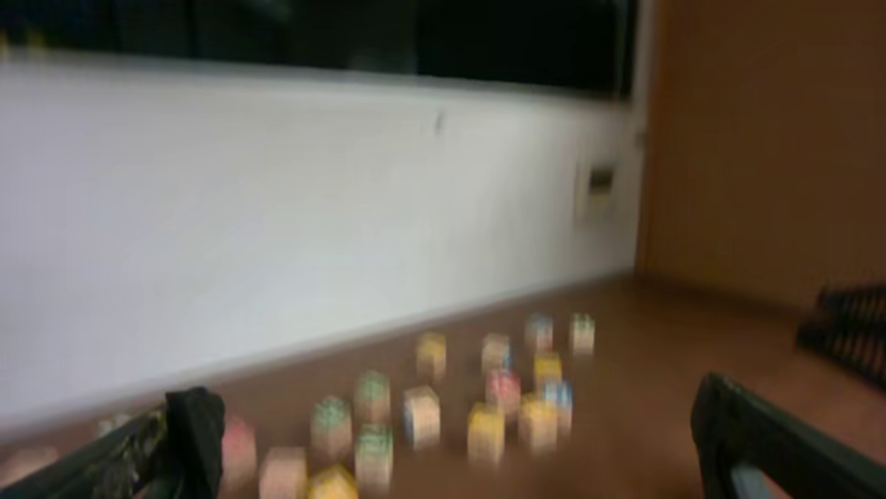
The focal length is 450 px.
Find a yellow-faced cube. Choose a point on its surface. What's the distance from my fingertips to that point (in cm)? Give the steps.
Where the fingertips would meet: at (438, 409), depth: about 9.5 cm
Yellow-faced cube: at (485, 420), depth: about 44.8 cm
Forward = object depth - fingertip depth = 44.8 - 9.5 = 35.3 cm
Right of the fingertips: about 4.3 cm
Down from the fingertips: about 13.6 cm
Distance = sqrt(forward^2 + right^2 + down^2) = sqrt(35.3^2 + 4.3^2 + 13.6^2) = 38.1 cm
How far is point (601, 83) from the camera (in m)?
1.024
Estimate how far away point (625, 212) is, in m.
1.070
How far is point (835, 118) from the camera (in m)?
0.784
